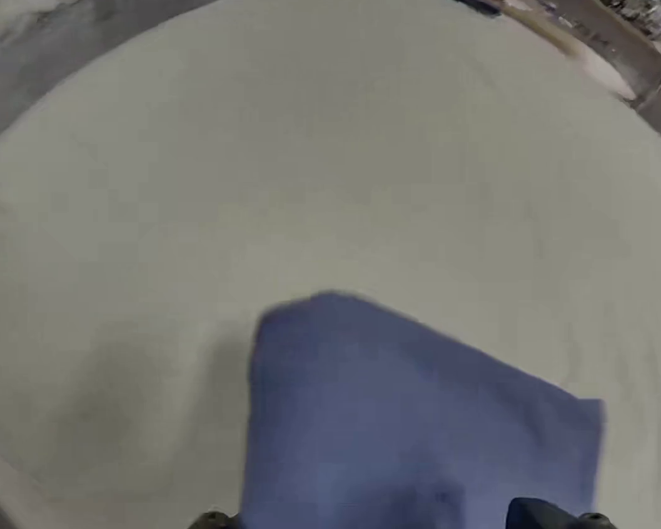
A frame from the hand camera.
Measured from the camera, is the spot at (200, 87) farther than the spot at (546, 136)?

No.

Which is closer to where the photo was taken from, the spot at (194, 386) or the spot at (234, 263)?

spot at (194, 386)

Quick sanity check: the spot at (436, 82) more than 90 cm out from the camera?

No.

Please tell me the depth of the spot at (374, 191) as seen from the camera. (in centimetres) Leave out the unit.

28.0

distance camera the spot at (202, 399)
(in centimetres) Leave out the unit.

18.7

